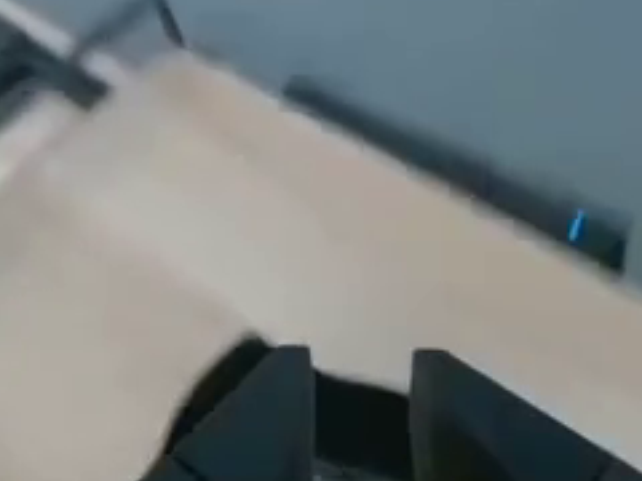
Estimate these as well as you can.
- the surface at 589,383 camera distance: 280 mm
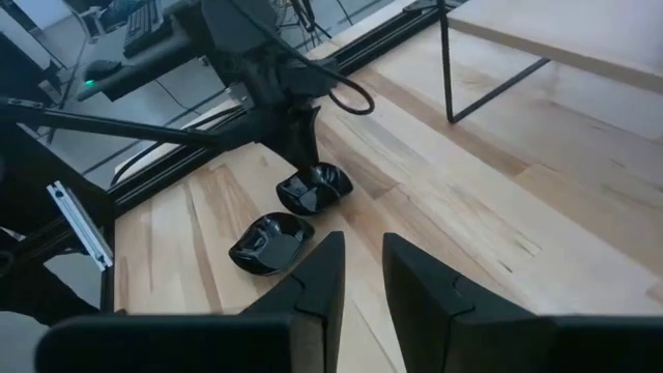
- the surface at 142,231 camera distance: 533 mm
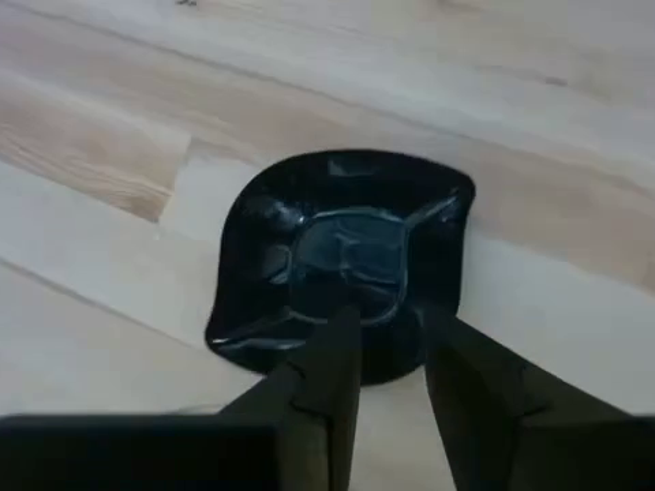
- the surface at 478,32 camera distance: 180 mm
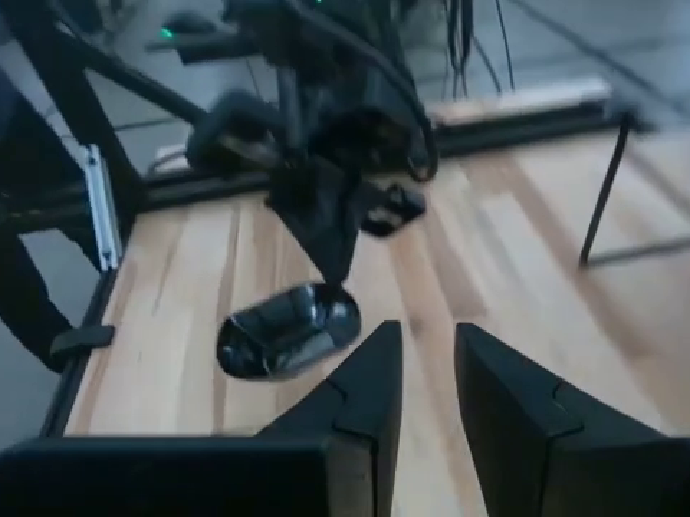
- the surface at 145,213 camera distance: 665 mm
